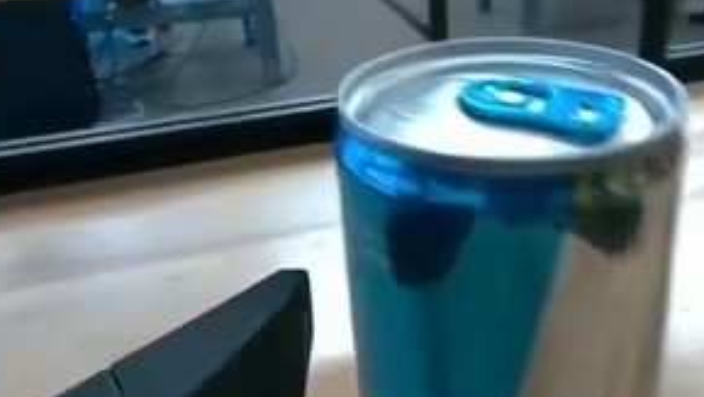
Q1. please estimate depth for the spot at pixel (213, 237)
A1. 36.7 cm

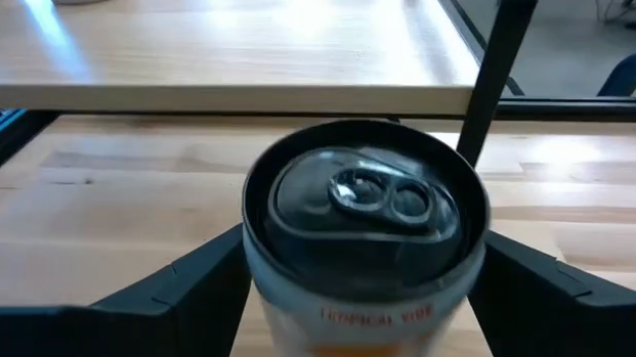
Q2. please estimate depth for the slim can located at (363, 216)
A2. 7.4 cm

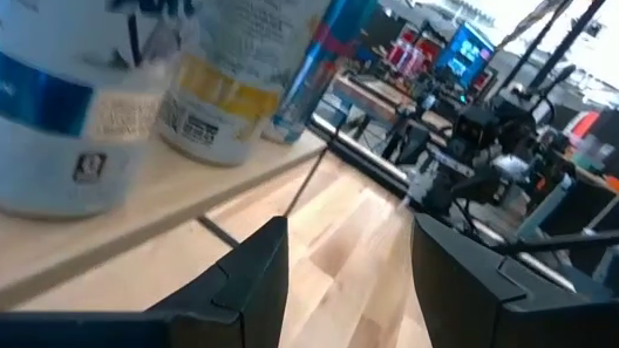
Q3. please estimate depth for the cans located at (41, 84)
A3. 9.7 cm

